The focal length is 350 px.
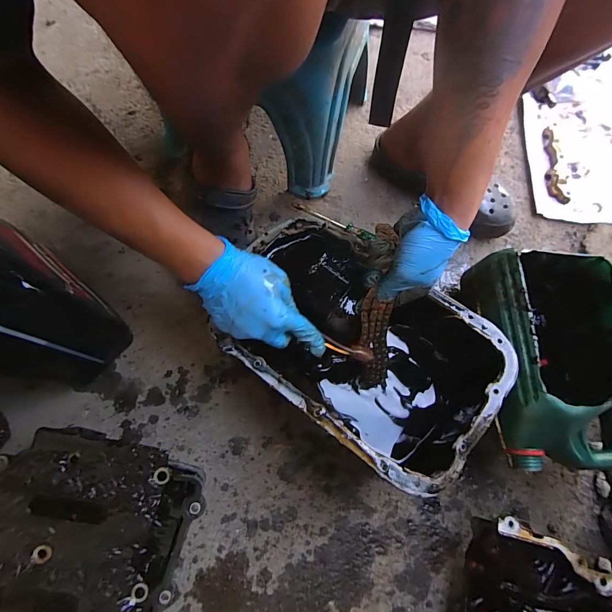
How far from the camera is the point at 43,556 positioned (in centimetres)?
33.3

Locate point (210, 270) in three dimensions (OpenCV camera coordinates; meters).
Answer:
(-0.091, -0.033, 0.335)

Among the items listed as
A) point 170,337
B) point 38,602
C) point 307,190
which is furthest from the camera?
point 307,190

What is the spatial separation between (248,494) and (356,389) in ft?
0.627

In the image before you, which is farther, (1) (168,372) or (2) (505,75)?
(1) (168,372)

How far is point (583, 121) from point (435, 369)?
2.078 ft

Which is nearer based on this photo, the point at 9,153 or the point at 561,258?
the point at 9,153

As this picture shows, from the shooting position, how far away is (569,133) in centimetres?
68.6

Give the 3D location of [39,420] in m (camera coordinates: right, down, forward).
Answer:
(-0.337, 0.145, 0.449)

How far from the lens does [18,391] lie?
447mm

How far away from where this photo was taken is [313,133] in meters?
0.481

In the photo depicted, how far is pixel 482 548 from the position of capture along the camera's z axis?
41.0cm

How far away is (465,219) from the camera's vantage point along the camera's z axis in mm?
335

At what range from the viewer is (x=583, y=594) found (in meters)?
0.379

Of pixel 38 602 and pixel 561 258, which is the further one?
pixel 561 258

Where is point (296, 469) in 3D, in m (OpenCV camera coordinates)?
(-0.013, 0.214, 0.458)

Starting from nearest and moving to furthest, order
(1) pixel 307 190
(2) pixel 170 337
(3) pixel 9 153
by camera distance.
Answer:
(3) pixel 9 153, (2) pixel 170 337, (1) pixel 307 190

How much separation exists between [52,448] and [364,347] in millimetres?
353

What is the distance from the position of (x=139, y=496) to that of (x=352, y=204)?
497mm

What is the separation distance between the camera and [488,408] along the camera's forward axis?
0.364 metres

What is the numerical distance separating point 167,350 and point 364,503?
333mm

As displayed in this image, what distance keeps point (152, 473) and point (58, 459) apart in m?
0.094

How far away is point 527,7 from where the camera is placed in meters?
0.251
